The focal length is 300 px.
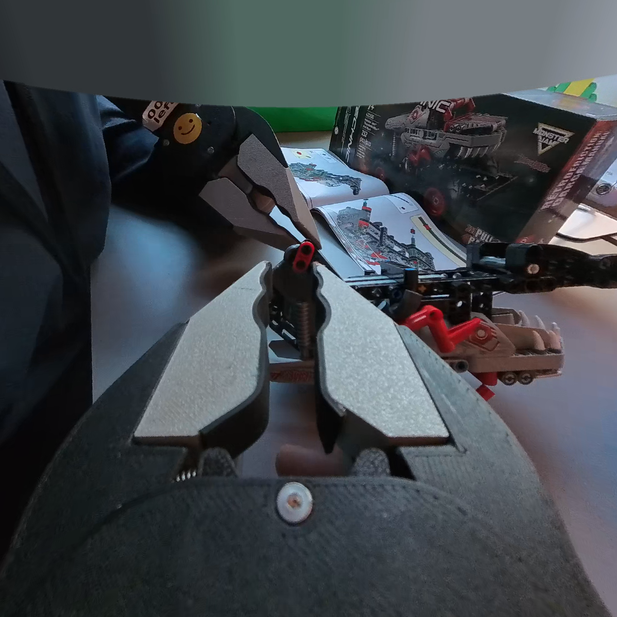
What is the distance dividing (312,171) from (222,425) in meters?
0.431

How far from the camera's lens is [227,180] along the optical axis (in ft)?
0.744

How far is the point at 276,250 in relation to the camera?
0.990ft

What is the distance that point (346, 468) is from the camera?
0.547 ft

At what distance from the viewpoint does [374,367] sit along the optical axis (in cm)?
8.2

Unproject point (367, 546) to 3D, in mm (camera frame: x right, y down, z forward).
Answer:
(8, 35, 47)

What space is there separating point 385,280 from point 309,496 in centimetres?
12.9

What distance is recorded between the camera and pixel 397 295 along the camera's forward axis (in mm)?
159

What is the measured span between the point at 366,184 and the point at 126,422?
16.03 inches

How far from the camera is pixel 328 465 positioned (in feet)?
0.551

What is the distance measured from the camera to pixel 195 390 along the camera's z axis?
7.3cm

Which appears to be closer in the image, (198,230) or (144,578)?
(144,578)

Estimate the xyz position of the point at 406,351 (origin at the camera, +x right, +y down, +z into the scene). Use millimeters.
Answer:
(27, 12, 88)

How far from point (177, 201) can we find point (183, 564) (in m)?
0.368

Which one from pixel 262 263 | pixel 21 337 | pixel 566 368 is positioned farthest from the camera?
pixel 566 368

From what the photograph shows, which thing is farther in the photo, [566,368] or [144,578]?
[566,368]

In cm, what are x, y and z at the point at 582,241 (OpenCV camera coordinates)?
(34.5, -8.7, 40.0)

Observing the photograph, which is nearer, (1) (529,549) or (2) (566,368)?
(1) (529,549)

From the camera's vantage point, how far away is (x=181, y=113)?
229mm

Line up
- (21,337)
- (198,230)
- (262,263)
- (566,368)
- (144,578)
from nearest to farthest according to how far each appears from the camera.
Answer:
(144,578) < (262,263) < (21,337) < (566,368) < (198,230)

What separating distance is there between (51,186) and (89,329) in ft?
0.334

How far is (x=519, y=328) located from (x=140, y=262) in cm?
28.3

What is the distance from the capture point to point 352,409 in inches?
2.79
